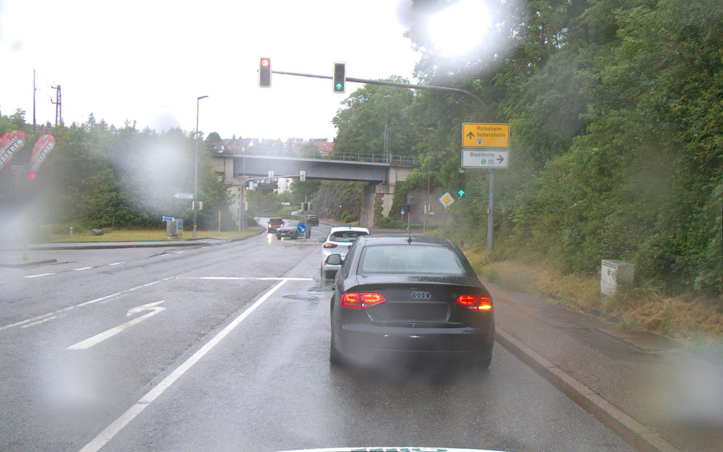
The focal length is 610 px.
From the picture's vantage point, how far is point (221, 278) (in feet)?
55.5

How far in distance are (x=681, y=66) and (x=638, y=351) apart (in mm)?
5309

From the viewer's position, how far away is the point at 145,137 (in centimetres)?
6922

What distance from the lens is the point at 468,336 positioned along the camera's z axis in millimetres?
5748

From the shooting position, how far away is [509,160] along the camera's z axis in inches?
815

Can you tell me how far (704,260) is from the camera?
9.04 meters

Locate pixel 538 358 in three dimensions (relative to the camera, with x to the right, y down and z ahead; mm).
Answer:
(1644, 1246, 5841)

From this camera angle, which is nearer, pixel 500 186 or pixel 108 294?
pixel 108 294

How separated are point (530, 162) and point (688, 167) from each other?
38.5 feet

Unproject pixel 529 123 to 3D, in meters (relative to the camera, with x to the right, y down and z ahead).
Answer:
(6.17, -3.59, 23.12)

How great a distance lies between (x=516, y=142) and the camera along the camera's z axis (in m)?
23.9

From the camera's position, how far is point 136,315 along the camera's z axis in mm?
10054

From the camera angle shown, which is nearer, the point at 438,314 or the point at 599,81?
the point at 438,314

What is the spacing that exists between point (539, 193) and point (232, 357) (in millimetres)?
14833

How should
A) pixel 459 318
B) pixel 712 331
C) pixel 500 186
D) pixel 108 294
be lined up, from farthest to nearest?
pixel 500 186
pixel 108 294
pixel 712 331
pixel 459 318

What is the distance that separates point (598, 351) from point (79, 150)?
64.6m

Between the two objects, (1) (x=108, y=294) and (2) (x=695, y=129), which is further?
(1) (x=108, y=294)

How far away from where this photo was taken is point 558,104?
1973 centimetres

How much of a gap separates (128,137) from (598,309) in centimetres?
6090

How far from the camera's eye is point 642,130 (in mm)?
11314

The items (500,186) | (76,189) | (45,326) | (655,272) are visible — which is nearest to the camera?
(45,326)

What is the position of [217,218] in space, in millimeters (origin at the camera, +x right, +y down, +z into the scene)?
(-15595, -368, 63047)

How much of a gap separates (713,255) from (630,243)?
10.6 ft
